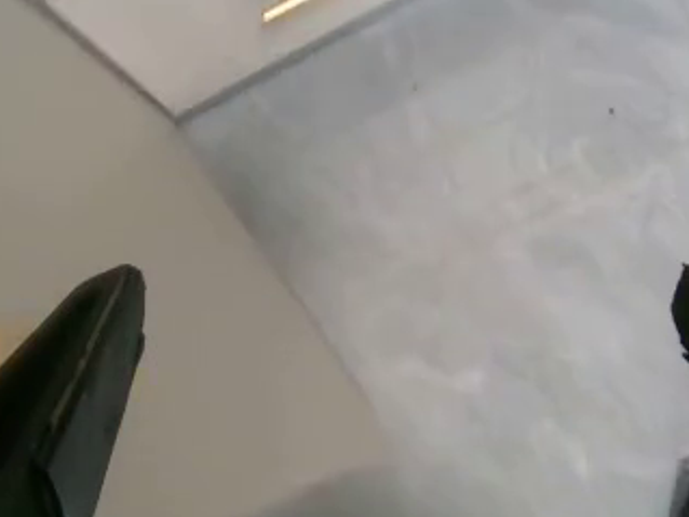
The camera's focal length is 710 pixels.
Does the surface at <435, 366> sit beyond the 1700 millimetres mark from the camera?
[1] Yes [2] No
2
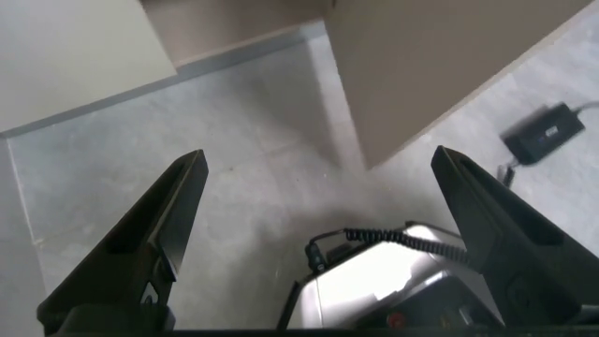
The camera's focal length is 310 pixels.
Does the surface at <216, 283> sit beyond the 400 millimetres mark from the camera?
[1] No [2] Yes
2
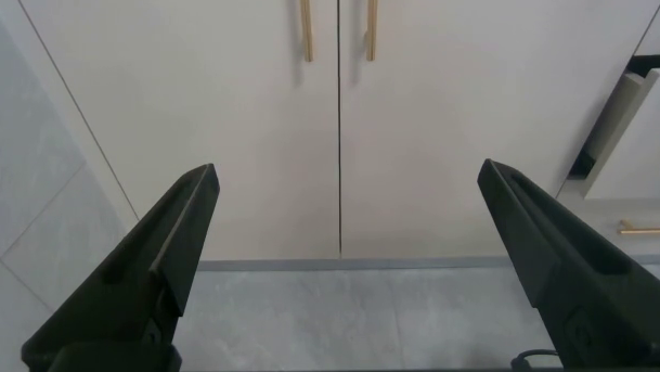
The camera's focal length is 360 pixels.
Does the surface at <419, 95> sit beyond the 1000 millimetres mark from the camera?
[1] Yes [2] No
2
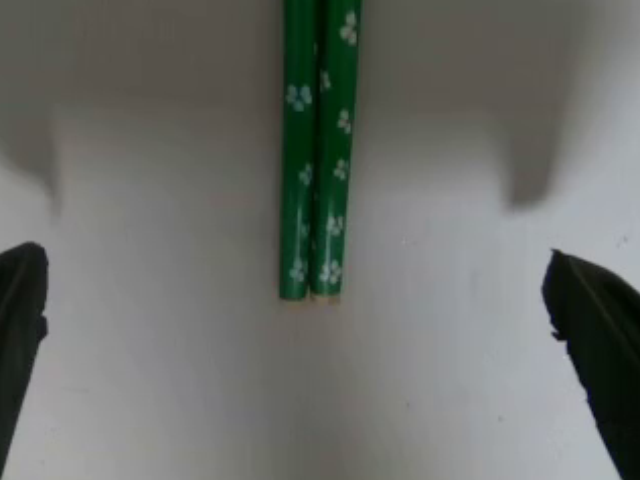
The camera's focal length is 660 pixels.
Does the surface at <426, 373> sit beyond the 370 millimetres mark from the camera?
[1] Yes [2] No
2
